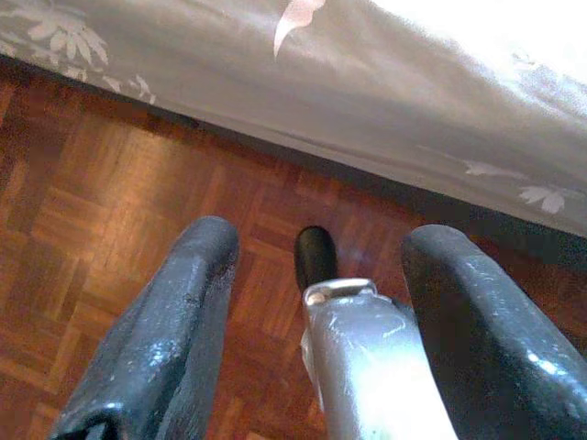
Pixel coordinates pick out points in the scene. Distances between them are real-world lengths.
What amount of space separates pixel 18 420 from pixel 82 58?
0.697 m

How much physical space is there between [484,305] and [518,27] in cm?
23.1

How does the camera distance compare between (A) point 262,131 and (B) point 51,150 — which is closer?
(A) point 262,131

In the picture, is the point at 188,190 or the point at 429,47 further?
the point at 188,190

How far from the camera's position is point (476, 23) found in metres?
0.224

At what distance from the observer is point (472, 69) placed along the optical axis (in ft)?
0.769

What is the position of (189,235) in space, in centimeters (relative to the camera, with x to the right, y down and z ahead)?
(-2.6, 0.3, 8.7)

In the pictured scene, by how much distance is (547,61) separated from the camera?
0.736 feet

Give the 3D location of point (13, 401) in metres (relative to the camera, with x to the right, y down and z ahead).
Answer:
(-0.539, 0.342, 0.690)

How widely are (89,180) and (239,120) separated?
0.437 meters

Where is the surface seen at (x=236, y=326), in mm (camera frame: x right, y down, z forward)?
(-110, 190, 664)

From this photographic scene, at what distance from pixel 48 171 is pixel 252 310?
46.4cm

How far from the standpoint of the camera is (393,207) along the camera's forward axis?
65.9 centimetres

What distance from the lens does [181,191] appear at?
66.9cm

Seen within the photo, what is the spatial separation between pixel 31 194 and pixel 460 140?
74.6 cm

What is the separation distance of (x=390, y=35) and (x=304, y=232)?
0.444m

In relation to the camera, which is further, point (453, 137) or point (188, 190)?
point (188, 190)

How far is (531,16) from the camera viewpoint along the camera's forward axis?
22.0 centimetres

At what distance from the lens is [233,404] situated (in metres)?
0.661

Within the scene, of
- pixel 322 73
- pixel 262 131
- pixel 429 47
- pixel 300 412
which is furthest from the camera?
pixel 300 412

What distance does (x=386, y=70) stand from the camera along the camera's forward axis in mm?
252

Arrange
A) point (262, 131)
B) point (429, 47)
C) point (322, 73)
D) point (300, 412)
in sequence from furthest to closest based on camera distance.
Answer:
point (300, 412), point (262, 131), point (322, 73), point (429, 47)

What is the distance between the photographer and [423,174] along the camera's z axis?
1.209 ft
